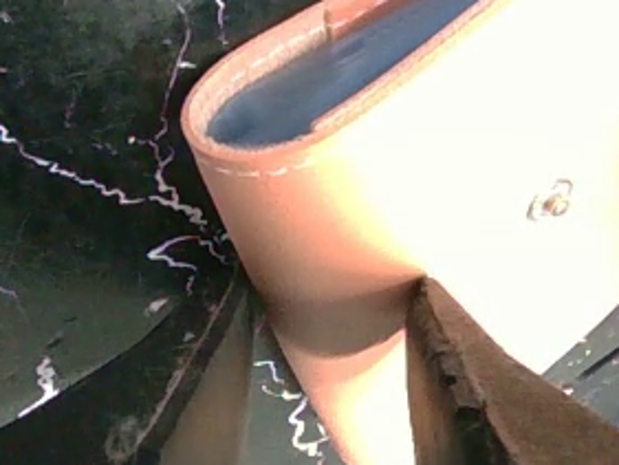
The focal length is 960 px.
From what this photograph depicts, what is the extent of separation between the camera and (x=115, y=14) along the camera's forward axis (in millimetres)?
103

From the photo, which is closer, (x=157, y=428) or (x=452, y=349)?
(x=157, y=428)

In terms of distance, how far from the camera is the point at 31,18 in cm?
9.8

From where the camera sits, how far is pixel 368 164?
11.4 cm

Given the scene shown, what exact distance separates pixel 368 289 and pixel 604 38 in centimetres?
4.9

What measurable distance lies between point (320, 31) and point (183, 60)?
0.69 inches

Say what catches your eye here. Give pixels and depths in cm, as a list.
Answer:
- card holder (457, 126): 12.1 cm

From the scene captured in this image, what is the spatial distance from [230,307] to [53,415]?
0.128ft

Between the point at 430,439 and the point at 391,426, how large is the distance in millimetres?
67

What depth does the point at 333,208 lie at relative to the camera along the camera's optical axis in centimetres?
11.7

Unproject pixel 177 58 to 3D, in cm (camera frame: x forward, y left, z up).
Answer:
(11.3, 1.6, 2.1)

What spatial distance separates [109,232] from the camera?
127mm

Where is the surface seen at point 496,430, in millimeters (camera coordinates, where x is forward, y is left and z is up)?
(83, -16, -17)

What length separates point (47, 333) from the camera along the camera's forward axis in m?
0.134

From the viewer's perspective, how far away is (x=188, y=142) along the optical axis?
0.123 metres

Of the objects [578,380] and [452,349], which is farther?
[578,380]

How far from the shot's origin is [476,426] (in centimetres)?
8.4
